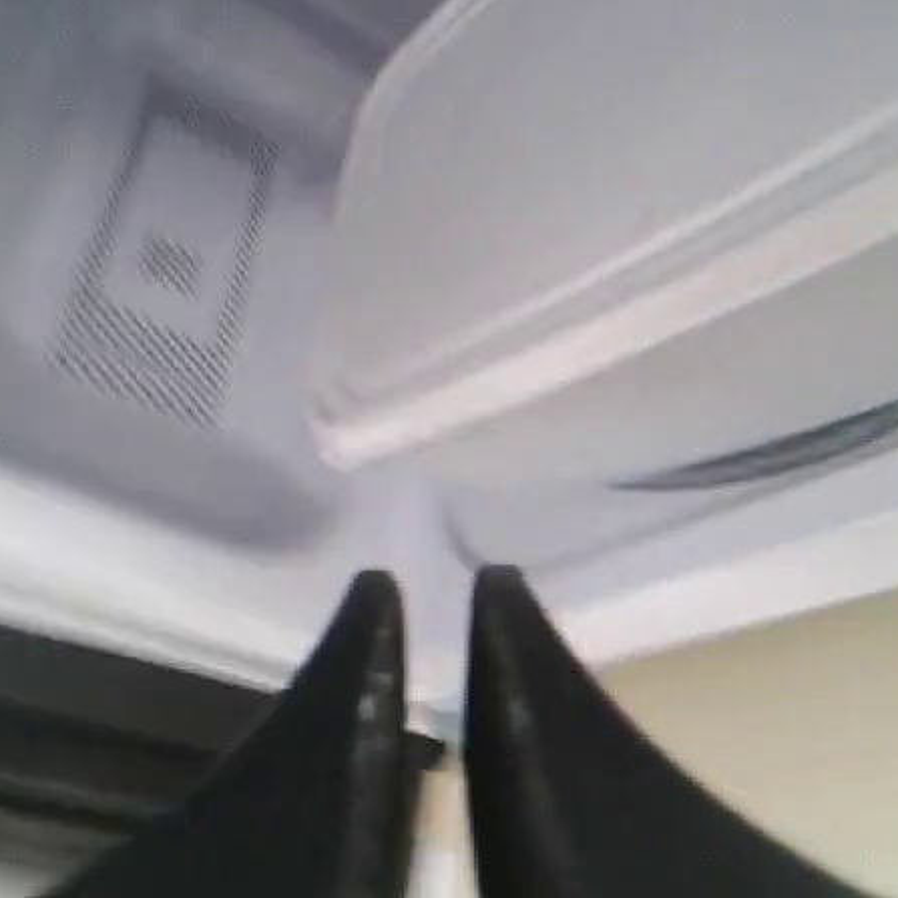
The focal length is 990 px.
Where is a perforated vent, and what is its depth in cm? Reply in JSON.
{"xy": [149, 334], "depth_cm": 32.1}
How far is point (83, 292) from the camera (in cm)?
31.3
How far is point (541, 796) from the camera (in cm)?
7.2
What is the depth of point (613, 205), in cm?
18.2
